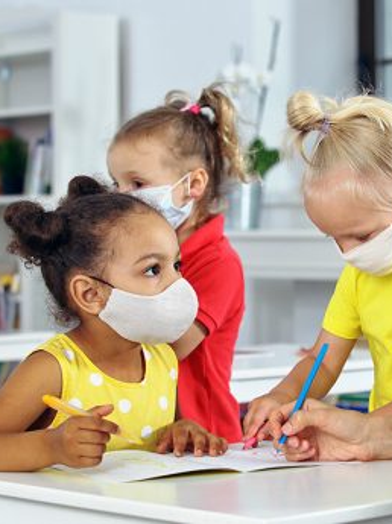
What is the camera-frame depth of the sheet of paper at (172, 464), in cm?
169.5
